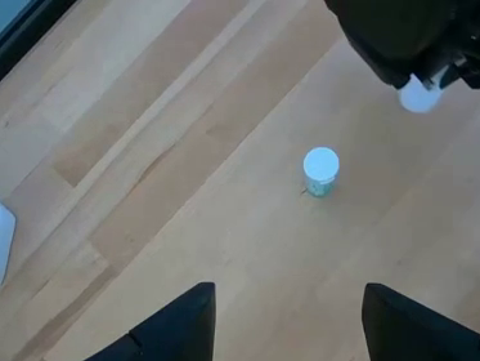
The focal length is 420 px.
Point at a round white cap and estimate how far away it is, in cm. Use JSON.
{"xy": [322, 159], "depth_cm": 31.6}
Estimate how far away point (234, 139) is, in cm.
39.2
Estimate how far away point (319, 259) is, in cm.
36.6
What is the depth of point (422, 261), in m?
0.354
